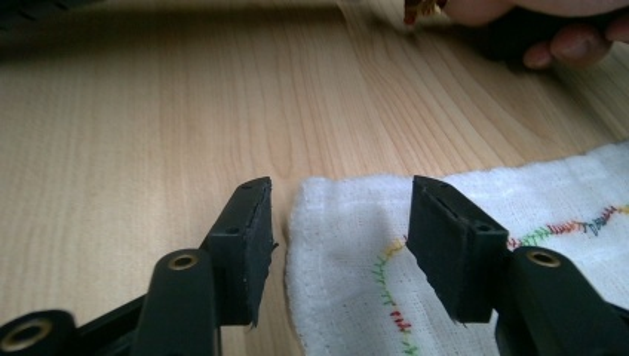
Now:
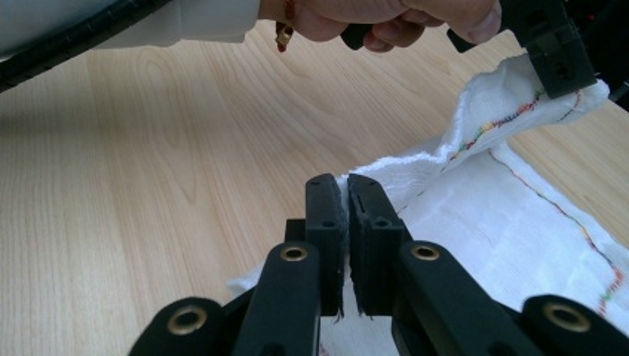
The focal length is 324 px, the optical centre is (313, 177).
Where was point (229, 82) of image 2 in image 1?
[373, 55]
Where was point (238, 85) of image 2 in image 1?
[387, 63]
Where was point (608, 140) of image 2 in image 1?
out of view
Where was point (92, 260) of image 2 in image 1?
out of view
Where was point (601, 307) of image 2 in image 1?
out of view
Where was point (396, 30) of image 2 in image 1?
moved
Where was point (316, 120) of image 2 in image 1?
[524, 153]
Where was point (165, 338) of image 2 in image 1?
on the gripper
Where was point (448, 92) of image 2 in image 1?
out of view
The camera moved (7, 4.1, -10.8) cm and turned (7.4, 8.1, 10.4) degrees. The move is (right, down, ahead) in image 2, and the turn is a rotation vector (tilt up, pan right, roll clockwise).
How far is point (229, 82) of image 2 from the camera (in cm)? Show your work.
In image 1: (373, 55)
Lens distortion: small
Without the rotation = (373, 55) rotated by (-7.4, -8.1, -10.4) degrees = (307, 98)
Parallax in x = 307 - 229 = 78 px
Pixels from centre = 307 - 313 = -6 px
Depth = (focal length × move right - pixels from centre × move ahead) / parallax = (324 × 7 - (-6) × (-10.8)) / 78 = (2268 - 64.8) / 78 = 2203.2 / 78 = 28.2 cm
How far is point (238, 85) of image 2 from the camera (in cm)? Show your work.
In image 1: (387, 63)
Lens distortion: small
Without the rotation = (387, 63) rotated by (-7.4, -8.1, -10.4) degrees = (322, 103)
Parallax in x = 322 - 238 = 84 px
Pixels from centre = 322 - 313 = 9 px
Depth = (focal length × move right - pixels from centre × move ahead) / parallax = (324 × 7 - 9 × (-10.8)) / 84 = (2268 - (-97.2)) / 84 = 2365.2 / 84 = 28.2 cm
